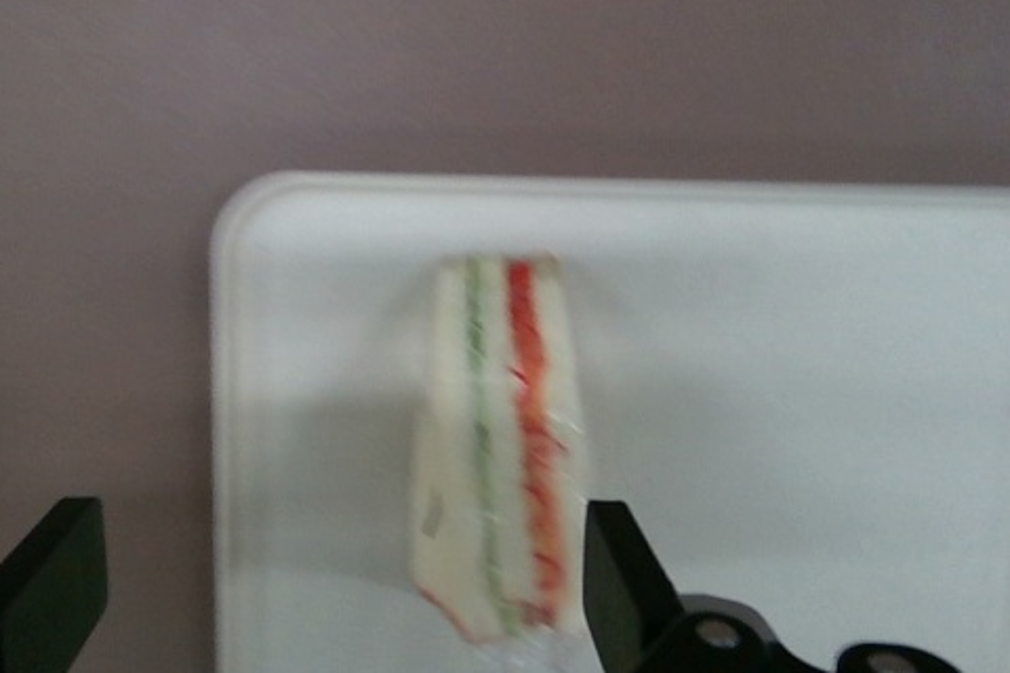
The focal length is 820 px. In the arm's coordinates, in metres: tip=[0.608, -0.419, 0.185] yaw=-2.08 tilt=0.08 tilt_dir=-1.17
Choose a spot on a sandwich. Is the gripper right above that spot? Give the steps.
Sandwich: at (495, 449)
Going straight down, the gripper lands at: (360, 326)
Gap right in the image ≈ 0.049 m
Gap up in the image ≈ -0.036 m
Image right, in the arm's axes = (cos(yaw), sin(yaw)) = (cos(-2.08), sin(-2.08)) = (-0.487, -0.873)
Image up, in the arm's axes = (-sin(yaw), cos(yaw)) = (0.873, -0.487)
Move = gap right × image right + gap up × image up = 0.049 × (-0.487, -0.873) + (-0.036) × (0.873, -0.487) = (-0.055, -0.025) m
Goal = tip + move = (0.608, -0.419) + (-0.055, -0.025) = (0.553, -0.444) m
Distance to move = √((-0.055)² + (-0.025)²) = 0.060 m
Lined up (within 0.02 m)? 0.060 ≥ 0.02, so no
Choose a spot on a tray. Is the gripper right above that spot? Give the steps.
Tray: at (827, 364)
Going straight down, the gripper lands at: (360, 326)
Gap right in the image ≈ 0.205 m
Gap up in the image ≈ -0.022 m
Image right, in the arm's axes = (cos(yaw), sin(yaw)) = (cos(-2.08), sin(-2.08)) = (-0.487, -0.873)
Image up, in the arm's axes = (-sin(yaw), cos(yaw)) = (0.873, -0.487)
Move = gap right × image right + gap up × image up = 0.205 × (-0.487, -0.873) + (-0.022) × (0.873, -0.487) = (-0.119, -0.168) m
Goal = tip + move = (0.608, -0.419) + (-0.119, -0.168) = (0.489, -0.587) m
Distance to move = √((-0.119)² + (-0.168)²) = 0.206 m
Lined up (within 0.02 m)? 0.206 ≥ 0.02, so no
